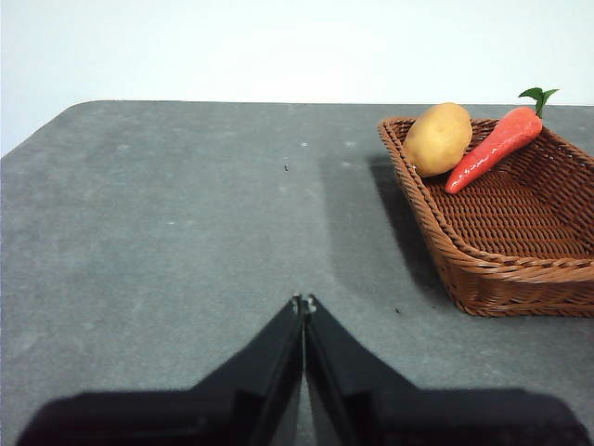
Q1. Which of the point at (379, 346) and the point at (98, 25) is at the greater distance from the camera? Use a full sentence.
A1. Looking at the point at (379, 346) and the point at (98, 25), the one further back is the point at (98, 25).

Q2. Depth estimate for the point at (342, 225), please. I need it in centimetres. Use a full sentence.
A2. The point at (342, 225) has a depth from the camera of 41.1 centimeters.

Q3. The point at (324, 258) or the point at (64, 335): which one is farther away from the camera? Use a full sentence.
A3. Measured from the camera, the farther of the point at (324, 258) and the point at (64, 335) is the point at (324, 258).

Q4. What is the depth value of the point at (571, 355) (centimetres)? Use a full sentence.
A4. The distance from the camera to the point at (571, 355) is 28.2 centimeters.

